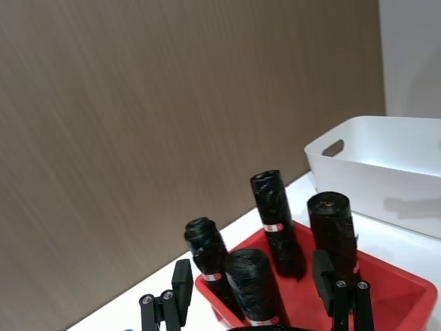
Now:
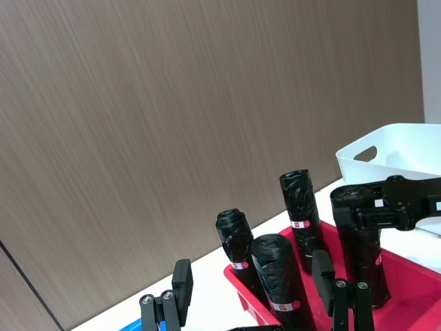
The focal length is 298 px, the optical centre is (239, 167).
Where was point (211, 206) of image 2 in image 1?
[178, 211]
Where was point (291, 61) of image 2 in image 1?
[257, 53]
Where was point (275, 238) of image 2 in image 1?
[251, 253]
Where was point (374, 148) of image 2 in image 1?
[341, 141]
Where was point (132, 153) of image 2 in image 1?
[87, 158]
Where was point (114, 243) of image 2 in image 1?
[71, 258]
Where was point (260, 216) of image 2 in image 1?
[230, 216]
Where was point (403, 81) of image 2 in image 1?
[367, 72]
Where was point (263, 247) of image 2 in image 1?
[238, 264]
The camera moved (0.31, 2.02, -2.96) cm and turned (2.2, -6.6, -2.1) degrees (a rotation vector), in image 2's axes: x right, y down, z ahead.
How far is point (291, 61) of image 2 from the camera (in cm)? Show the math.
In image 1: (257, 53)
Lens distortion: small
Without the rotation = (257, 53) rotated by (-2.2, 6.6, 2.1) degrees = (295, 66)
Parallax in y = 66 - 61 = 5 px, too small to triangulate
Depth ≈ 62.5 cm
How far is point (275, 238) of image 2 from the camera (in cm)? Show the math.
In image 1: (251, 253)
Lens distortion: small
Without the rotation = (251, 253) rotated by (-2.2, 6.6, 2.1) degrees = (283, 268)
Parallax in y = 268 - 238 = 30 px
Pixels from centre = 268 - 167 = 101 px
Depth = (focal length * move down - pixels from centre * move ahead) / parallax = (298 * 2.02 - 101 * (-2.96)) / 30 = (601.96 - (-298.96)) / 30 = 900.92 / 30 = 30.0 cm
